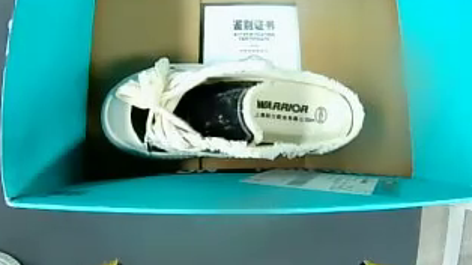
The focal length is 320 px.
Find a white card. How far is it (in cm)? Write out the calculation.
Location: (239, 32)
Opposite edges: (203, 37), (298, 37)
Size in the image = 298 − 203 = 95 px
Physical size ≈ 11.0 cm
Depth = focal length × physical size / size in the image = 320 × 11.0 / 95 = 37.1 cm
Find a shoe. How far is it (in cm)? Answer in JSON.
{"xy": [239, 109], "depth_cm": 25.2}
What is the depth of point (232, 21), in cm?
34.7
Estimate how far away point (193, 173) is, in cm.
33.7
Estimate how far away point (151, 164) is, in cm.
34.2
